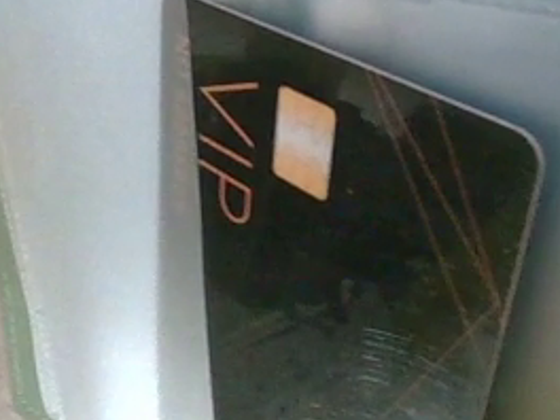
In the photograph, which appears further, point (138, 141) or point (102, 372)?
point (102, 372)

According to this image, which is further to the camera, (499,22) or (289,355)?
(289,355)

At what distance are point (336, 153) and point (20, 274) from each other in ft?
0.307

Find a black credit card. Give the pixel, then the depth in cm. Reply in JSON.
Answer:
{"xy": [346, 348], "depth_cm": 9.9}

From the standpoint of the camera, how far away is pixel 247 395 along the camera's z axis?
11.7 cm

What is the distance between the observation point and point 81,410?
0.163 meters

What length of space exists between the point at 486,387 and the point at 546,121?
0.029 m

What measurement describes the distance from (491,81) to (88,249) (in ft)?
0.280

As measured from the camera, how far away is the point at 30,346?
169mm

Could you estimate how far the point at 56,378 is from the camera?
166 mm

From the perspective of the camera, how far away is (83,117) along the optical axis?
5.19 inches

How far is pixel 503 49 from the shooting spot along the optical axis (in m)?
0.077

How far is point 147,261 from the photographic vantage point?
0.133 m

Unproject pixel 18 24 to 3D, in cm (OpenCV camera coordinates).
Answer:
(-4.3, -3.1, 13.7)

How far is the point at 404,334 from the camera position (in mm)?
92

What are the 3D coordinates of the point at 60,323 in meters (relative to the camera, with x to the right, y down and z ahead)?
(-0.041, 0.021, 0.158)

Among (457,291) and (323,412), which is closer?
(457,291)

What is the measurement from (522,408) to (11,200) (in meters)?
0.104
